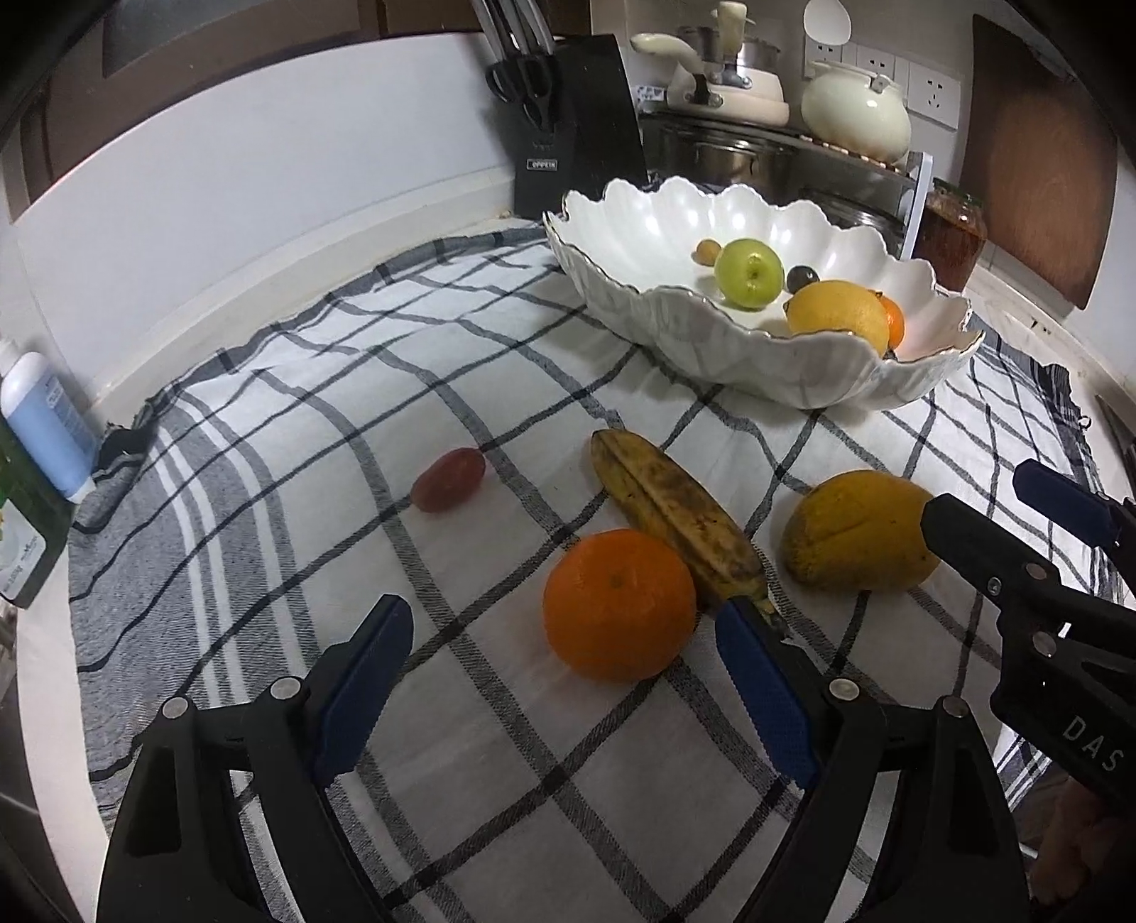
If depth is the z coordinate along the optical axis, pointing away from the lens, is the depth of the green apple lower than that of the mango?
no
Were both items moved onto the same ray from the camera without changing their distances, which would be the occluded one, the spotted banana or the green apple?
the green apple
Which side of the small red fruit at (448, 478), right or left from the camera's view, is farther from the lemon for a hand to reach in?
left
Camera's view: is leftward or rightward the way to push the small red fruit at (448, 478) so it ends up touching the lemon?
rightward
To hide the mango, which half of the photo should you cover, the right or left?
right
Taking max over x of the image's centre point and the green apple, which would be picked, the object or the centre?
the object
